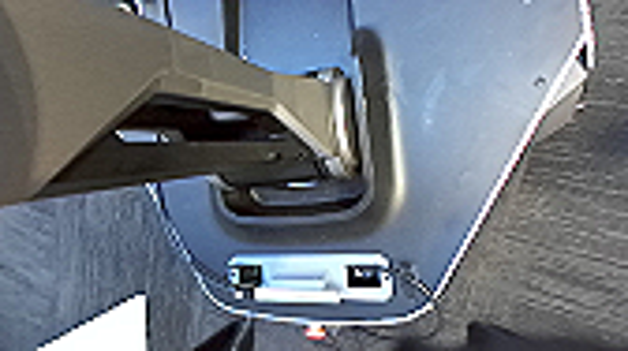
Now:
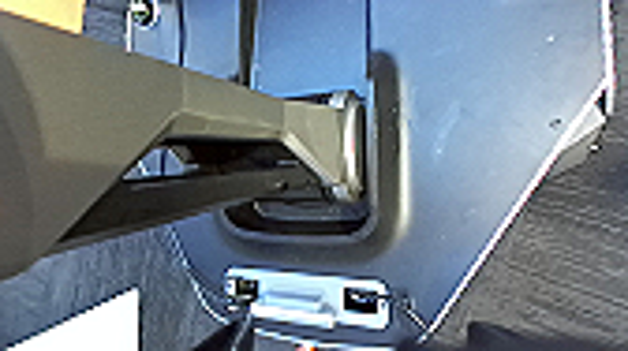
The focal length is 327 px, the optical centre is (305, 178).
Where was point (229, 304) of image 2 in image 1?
[234, 291]
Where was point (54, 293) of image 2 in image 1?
[59, 307]
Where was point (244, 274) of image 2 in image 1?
[247, 261]
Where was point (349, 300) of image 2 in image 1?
[353, 278]
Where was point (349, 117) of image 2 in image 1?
[337, 91]
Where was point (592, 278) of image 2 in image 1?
[591, 241]
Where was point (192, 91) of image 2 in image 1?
[178, 52]
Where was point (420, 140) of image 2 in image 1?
[409, 111]
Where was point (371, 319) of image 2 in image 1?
[376, 292]
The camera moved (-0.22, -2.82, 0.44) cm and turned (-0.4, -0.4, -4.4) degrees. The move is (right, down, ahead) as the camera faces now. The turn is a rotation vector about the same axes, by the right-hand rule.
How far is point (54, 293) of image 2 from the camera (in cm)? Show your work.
In image 1: (59, 307)
Lens distortion: small
Without the rotation = (59, 307) rotated by (0.4, 0.4, 4.4) degrees = (54, 285)
Shift in y = 285 - 293 = -8 px, too small to triangulate
Depth ≈ 124.4 cm
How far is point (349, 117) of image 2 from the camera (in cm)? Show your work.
In image 1: (337, 91)
Lens distortion: small
Without the rotation = (337, 91) rotated by (0.4, 0.4, 4.4) degrees = (346, 91)
Shift in y = 91 - 117 = -26 px
Pixels from centre = 91 - 178 = -87 px
Depth = (focal length · move down - pixels from centre · move ahead) / shift = (327 · (-2.82) - (-87) · 0.44) / (-26) = (-922.14 - (-38.28)) / (-26) = -883.86 / (-26) = 34.0 cm
